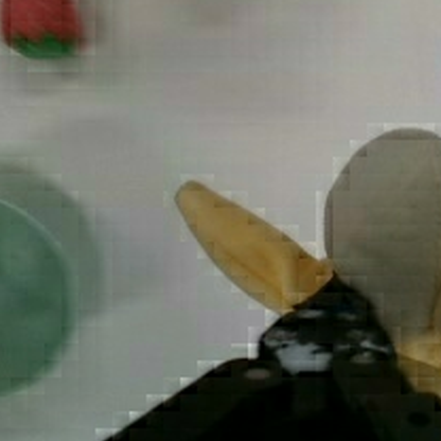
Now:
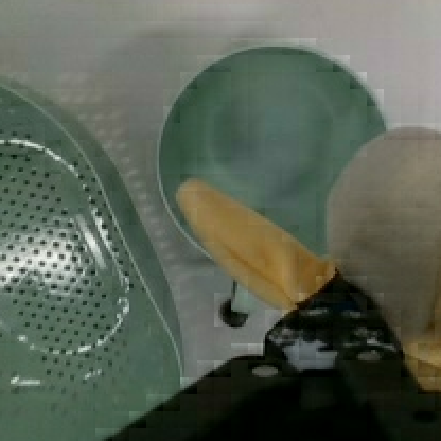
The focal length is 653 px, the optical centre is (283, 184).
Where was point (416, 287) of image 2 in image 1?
moved
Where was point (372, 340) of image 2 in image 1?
on the gripper
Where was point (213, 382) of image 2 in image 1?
on the gripper
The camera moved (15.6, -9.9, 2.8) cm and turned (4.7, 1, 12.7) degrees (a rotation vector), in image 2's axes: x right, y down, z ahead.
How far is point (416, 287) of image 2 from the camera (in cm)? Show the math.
In image 1: it moved, so can't triangulate
Depth by eye ~ 15.8 cm
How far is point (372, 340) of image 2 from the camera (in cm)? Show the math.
In image 1: it moves with the camera, so can't triangulate
Depth by eye ~ 12.1 cm
